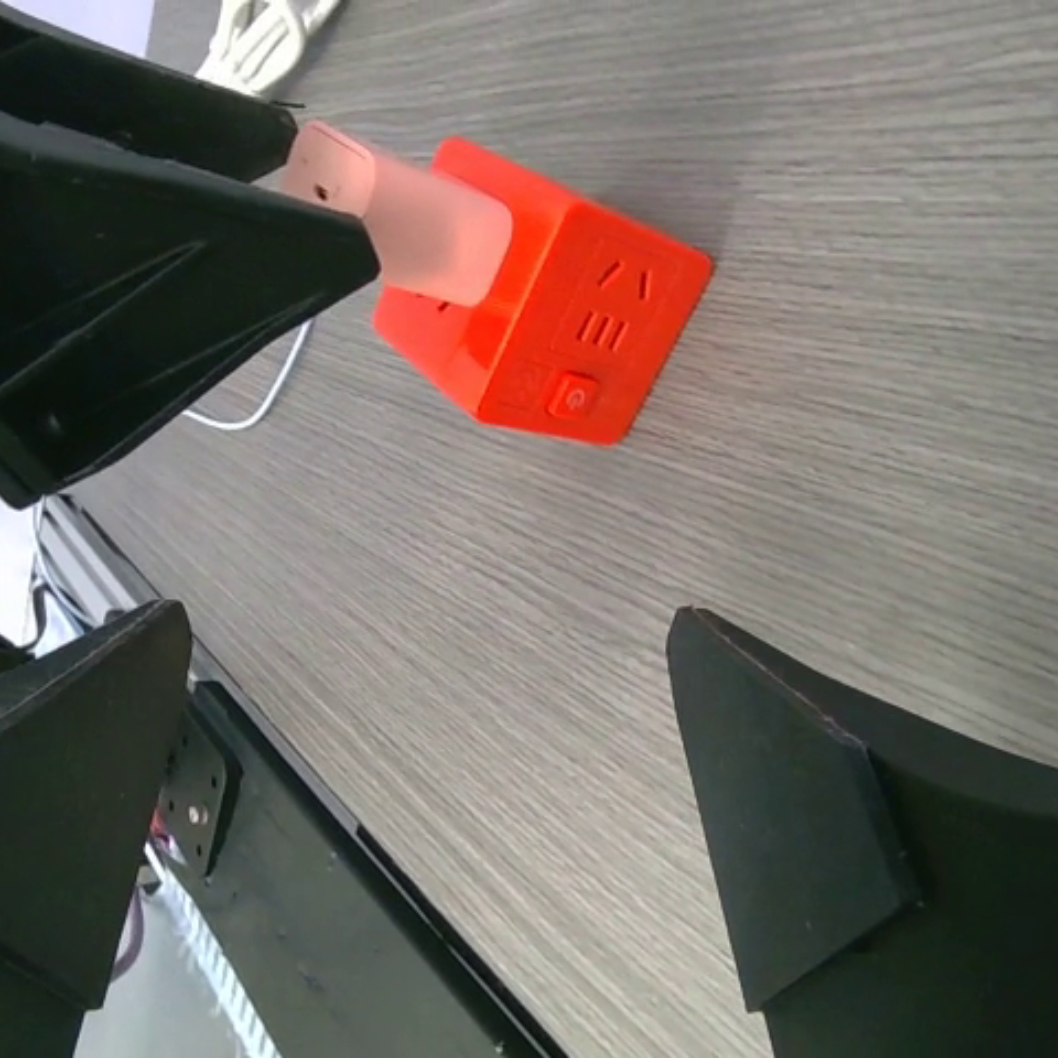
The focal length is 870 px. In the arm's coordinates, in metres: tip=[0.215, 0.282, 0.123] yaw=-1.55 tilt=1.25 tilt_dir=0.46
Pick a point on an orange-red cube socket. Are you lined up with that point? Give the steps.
Orange-red cube socket: pixel (560, 353)
Going straight down, the gripper lands at: (768, 645)
Offset right in the image: about -0.028 m
Offset up in the image: about 0.074 m
Image right, in the arm's axes = (cos(yaw), sin(yaw)) = (cos(-1.55), sin(-1.55)) = (0.021, -1.000)
Image up, in the arm's axes = (-sin(yaw), cos(yaw)) = (1.000, 0.021)
Move = offset right * image right + offset up * image up = -0.028 * (0.021, -1.000) + 0.074 * (1.000, 0.021) = (0.073, 0.030) m
Target = tip + move = (0.215, 0.282) + (0.073, 0.030) = (0.288, 0.312) m
Distance to move = sqrt(0.073^2 + 0.030^2) = 0.079 m
Lined up (within 0.02 m)? 0.079 >= 0.02, so no
